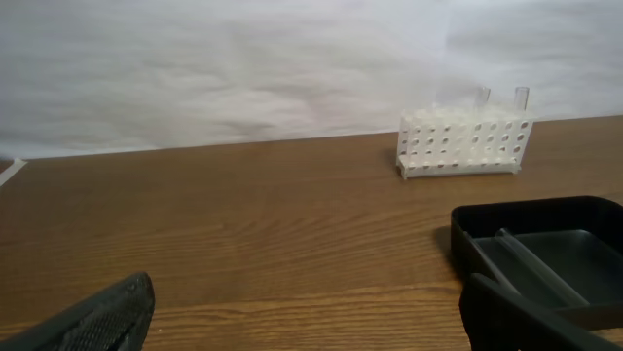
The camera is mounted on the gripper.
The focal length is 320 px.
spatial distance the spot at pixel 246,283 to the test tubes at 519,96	24.6 in.
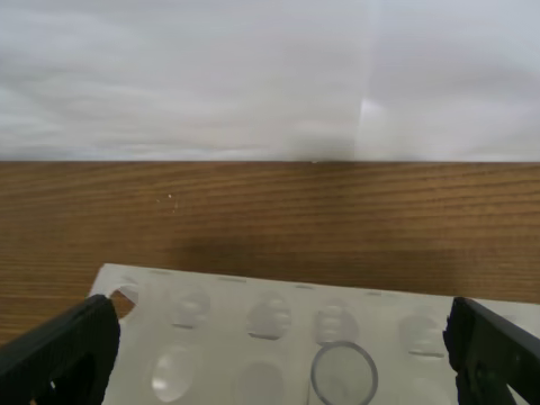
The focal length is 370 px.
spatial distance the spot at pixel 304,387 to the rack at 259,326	1.0 in.
